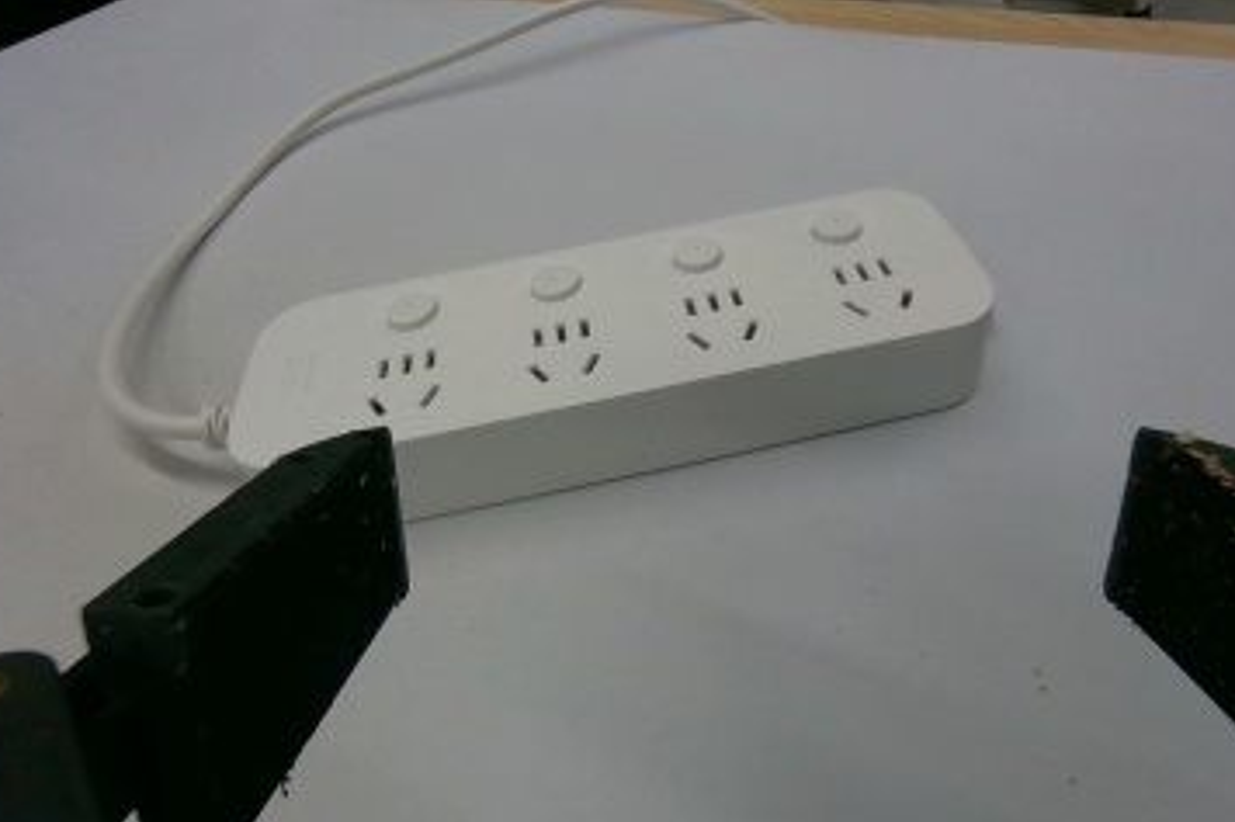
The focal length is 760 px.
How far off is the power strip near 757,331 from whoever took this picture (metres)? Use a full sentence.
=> The power strip near 757,331 has a depth from the camera of 0.193 metres.
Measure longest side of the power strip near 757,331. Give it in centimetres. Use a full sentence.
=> Along its longest axis, the power strip near 757,331 measures 19.7 centimetres.
